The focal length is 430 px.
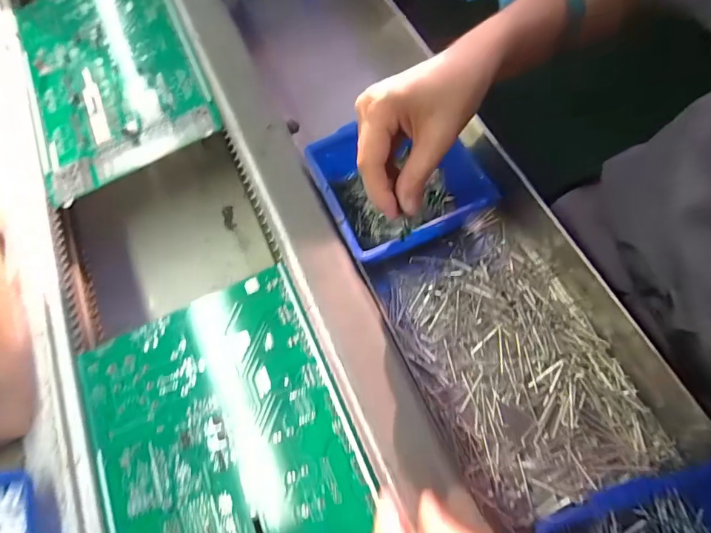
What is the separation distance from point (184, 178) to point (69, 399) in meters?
0.275

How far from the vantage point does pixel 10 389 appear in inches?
11.77

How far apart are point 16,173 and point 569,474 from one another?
0.595 meters

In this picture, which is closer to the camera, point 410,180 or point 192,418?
point 410,180

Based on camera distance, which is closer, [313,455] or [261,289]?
[313,455]

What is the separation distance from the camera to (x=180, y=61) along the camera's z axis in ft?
1.452

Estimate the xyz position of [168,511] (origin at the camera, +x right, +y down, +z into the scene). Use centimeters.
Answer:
(-13.0, 17.0, 28.9)

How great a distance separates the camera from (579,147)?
0.524 m

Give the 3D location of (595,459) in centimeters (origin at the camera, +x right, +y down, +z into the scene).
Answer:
(17.0, 13.8, 31.7)

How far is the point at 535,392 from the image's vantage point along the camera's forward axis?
0.339 metres

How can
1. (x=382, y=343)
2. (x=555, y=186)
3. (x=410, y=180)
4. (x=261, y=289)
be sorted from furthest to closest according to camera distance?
(x=555, y=186) → (x=261, y=289) → (x=382, y=343) → (x=410, y=180)

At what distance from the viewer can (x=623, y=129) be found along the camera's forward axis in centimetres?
50.3

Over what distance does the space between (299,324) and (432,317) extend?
11.2 centimetres

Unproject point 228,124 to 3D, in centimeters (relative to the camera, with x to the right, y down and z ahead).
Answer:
(-12.2, -13.6, 40.3)

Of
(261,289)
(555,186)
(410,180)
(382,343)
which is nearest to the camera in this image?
(410,180)

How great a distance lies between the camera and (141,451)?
305mm

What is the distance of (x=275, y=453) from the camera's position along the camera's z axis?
0.298m

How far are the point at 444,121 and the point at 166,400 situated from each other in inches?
11.04

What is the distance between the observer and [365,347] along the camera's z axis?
0.309m

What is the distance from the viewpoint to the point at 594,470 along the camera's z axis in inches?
12.30

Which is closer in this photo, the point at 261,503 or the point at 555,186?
the point at 261,503

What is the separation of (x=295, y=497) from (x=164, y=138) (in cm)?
33.5

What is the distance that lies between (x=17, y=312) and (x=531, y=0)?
465mm
